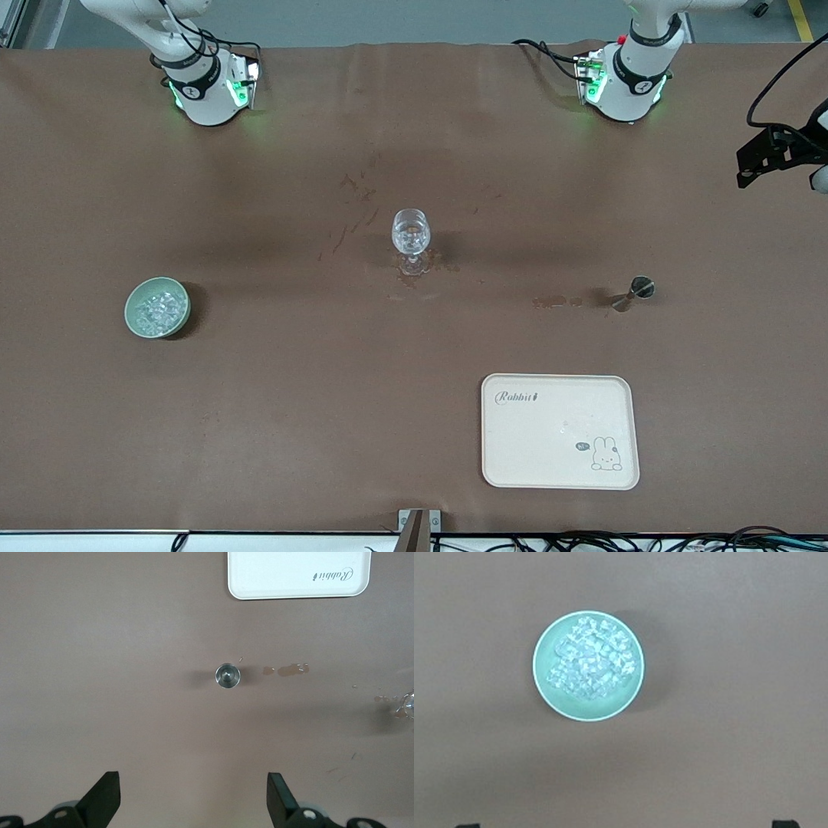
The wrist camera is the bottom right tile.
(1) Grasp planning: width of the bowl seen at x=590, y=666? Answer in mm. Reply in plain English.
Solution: It measures about 137 millimeters.
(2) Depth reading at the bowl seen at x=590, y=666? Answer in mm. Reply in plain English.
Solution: Roughly 616 millimeters from the viewpoint.
